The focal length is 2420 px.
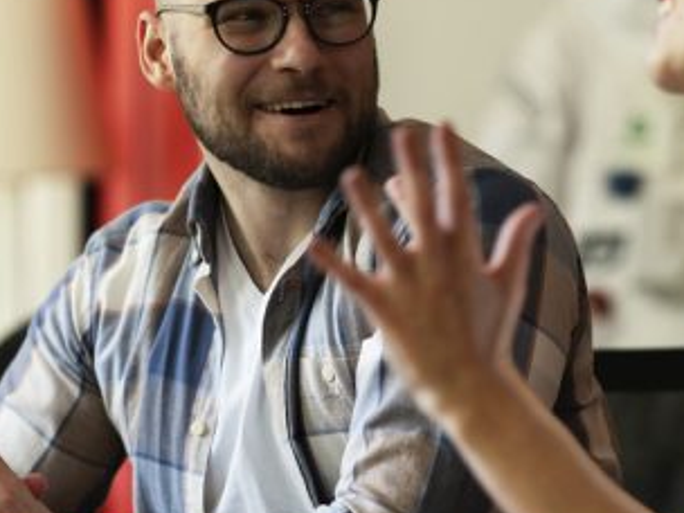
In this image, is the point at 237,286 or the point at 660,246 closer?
the point at 237,286

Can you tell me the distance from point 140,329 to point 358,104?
274mm

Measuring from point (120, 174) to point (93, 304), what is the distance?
140 inches

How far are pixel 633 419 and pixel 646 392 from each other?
28 millimetres

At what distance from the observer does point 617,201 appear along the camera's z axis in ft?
16.6

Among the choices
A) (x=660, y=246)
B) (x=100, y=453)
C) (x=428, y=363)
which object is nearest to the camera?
(x=428, y=363)

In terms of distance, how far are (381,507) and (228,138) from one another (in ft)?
1.49

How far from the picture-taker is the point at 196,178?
7.11 ft

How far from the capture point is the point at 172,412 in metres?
2.05

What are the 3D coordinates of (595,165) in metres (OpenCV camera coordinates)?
(0.52, -0.19, 5.05)

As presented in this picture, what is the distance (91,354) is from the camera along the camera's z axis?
2.15m

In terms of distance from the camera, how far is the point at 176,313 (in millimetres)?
2094

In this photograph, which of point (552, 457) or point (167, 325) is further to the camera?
point (167, 325)

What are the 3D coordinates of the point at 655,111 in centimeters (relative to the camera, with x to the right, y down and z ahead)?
(64, -30, 506)

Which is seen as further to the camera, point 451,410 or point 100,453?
point 100,453

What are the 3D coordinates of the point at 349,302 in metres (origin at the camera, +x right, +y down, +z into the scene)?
(0.01, 0.04, 1.95)

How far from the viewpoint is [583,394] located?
1966 millimetres

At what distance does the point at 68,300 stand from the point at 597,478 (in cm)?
90

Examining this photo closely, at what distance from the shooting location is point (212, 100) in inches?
82.8

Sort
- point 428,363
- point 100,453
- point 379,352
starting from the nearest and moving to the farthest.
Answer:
point 428,363 < point 379,352 < point 100,453

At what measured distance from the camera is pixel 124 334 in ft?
6.92

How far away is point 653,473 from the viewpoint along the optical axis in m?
2.23

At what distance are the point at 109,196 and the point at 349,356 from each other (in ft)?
12.7
